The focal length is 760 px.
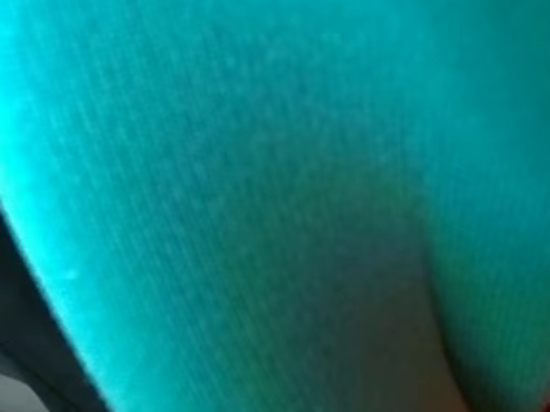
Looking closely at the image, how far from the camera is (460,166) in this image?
0.177 feet

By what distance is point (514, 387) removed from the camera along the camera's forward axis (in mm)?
59

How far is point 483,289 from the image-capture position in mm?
56

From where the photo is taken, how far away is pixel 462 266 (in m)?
0.056

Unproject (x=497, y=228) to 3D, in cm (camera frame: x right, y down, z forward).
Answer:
(1.6, 0.2, 5.5)

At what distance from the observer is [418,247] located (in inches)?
2.16

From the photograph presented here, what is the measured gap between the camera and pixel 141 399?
5.5cm

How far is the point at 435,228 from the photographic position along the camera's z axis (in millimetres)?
55

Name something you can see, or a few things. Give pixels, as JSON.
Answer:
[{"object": "teal strap", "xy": [218, 170]}]

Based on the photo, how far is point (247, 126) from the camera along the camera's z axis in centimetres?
5.2
